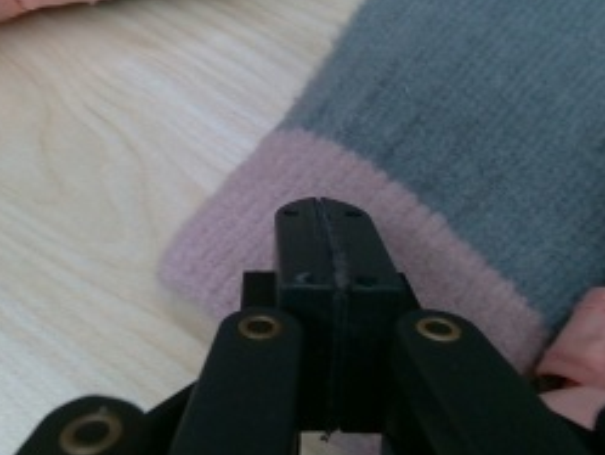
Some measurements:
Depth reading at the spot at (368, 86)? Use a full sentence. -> Measured from the camera, the spot at (368, 86) is 0.146 metres away.
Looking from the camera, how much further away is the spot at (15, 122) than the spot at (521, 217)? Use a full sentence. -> The spot at (15, 122) is farther from the camera than the spot at (521, 217) by 0.025 metres.
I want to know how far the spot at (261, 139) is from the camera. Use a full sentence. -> Seen from the camera, the spot at (261, 139) lies at a depth of 0.149 metres.
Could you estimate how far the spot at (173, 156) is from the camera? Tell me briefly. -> The depth at the spot at (173, 156) is 0.149 metres.
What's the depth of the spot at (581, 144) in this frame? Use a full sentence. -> The spot at (581, 144) lies at roughly 0.137 metres from the camera.
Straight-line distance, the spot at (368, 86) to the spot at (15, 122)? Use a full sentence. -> The 3D distance between the spot at (368, 86) and the spot at (15, 122) comes to 0.107 metres.
